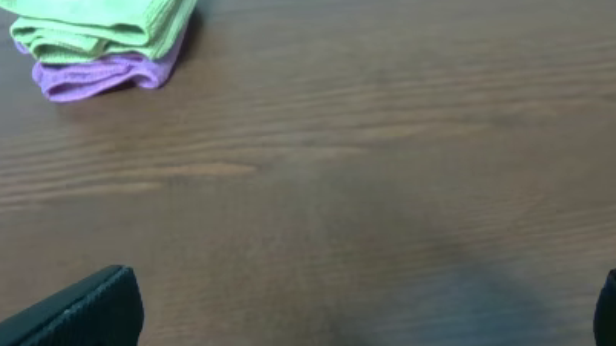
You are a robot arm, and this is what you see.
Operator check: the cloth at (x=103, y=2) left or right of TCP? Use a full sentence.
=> The side of the gripper that the cloth at (x=103, y=2) is on is the left.
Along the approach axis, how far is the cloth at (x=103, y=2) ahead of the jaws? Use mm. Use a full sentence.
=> The remaining forward travel before the fingers are even with the cloth at (x=103, y=2) is 321mm.
